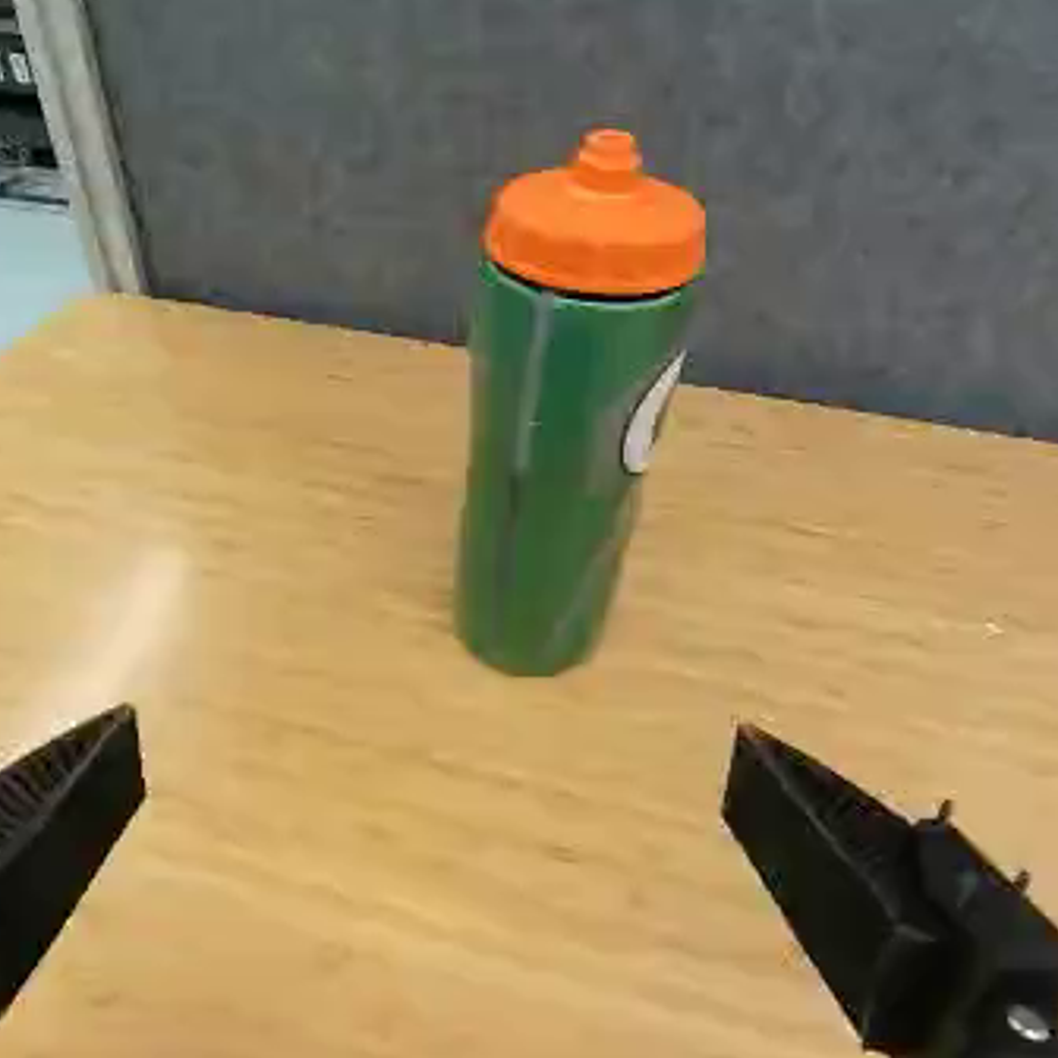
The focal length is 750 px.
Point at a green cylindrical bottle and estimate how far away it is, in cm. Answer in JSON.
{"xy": [596, 247], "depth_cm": 21.9}
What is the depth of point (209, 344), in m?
0.570
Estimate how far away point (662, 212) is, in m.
0.225
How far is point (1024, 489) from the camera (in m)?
0.471
